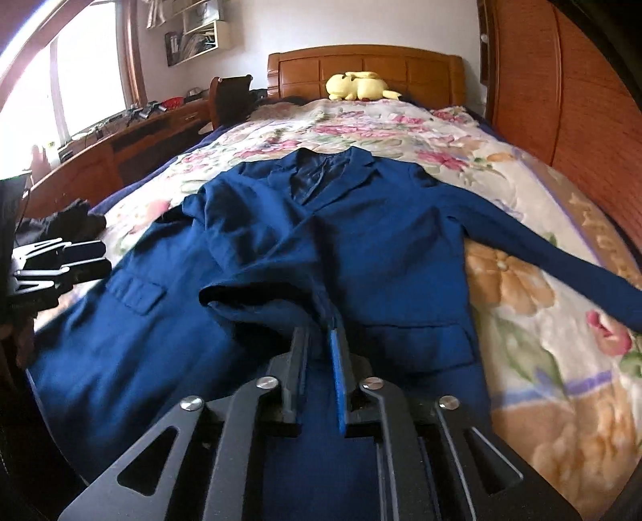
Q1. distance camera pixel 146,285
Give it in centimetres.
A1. roughly 24.3 cm

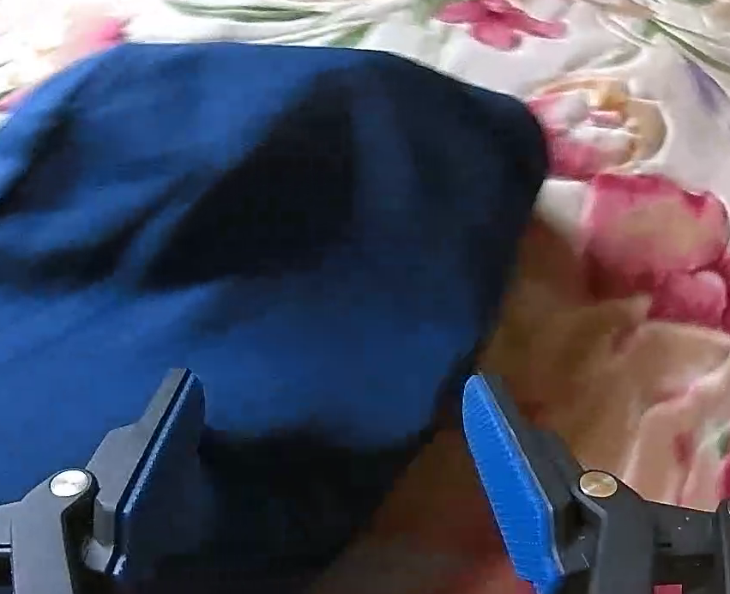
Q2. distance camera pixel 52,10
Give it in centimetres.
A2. roughly 39.1 cm

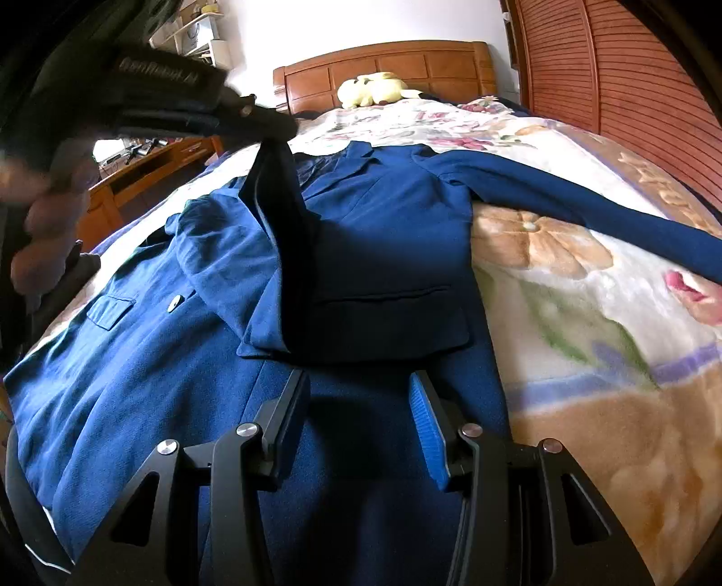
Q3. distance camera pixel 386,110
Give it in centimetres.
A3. roughly 111.0 cm

